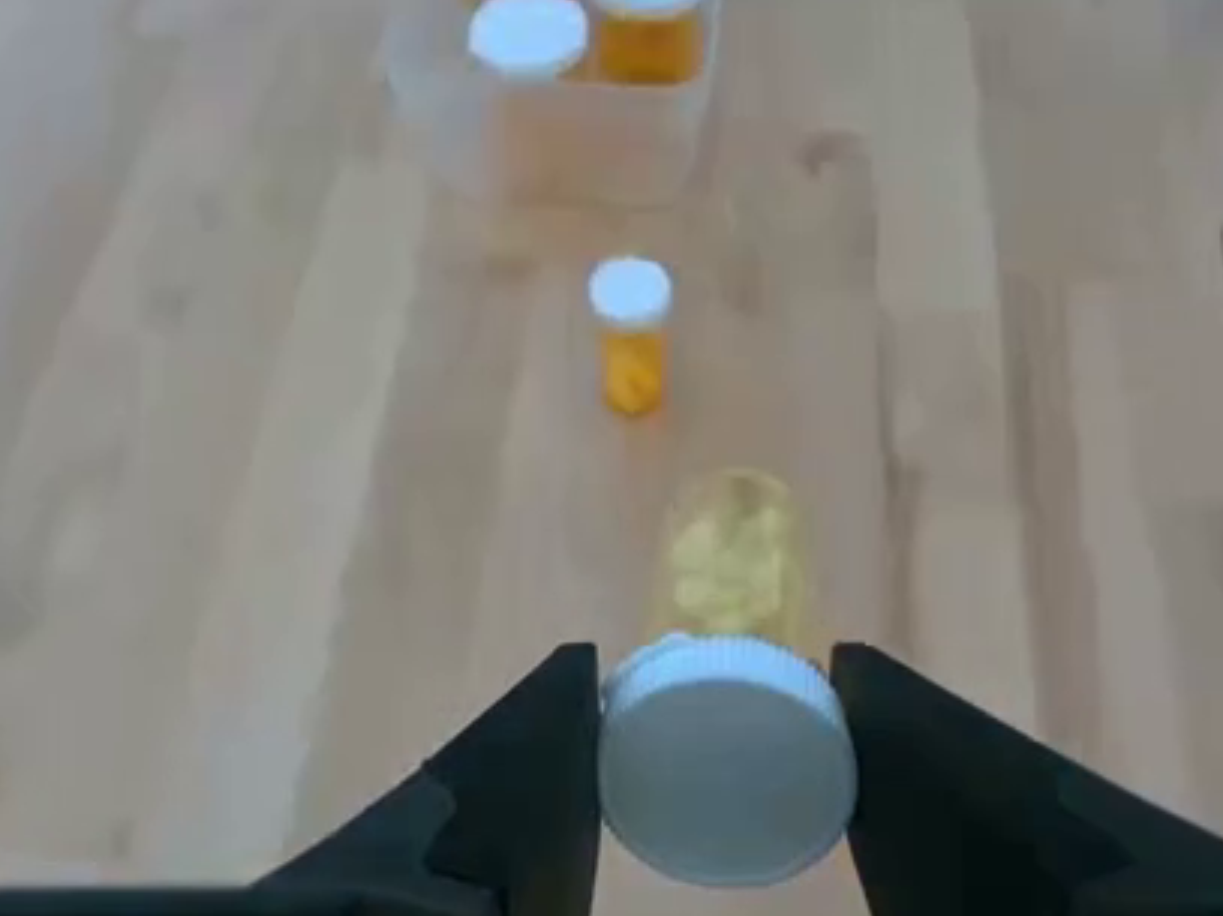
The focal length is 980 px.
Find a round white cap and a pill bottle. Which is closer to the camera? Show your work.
Round white cap: at (629, 286), depth ≈ 31.3 cm
Pill bottle: at (647, 58), depth ≈ 38.0 cm
Compare the depths: 31.3 < 38.0
Closer: round white cap
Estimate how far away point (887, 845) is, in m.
0.09
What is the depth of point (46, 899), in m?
0.04
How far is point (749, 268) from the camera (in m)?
0.39
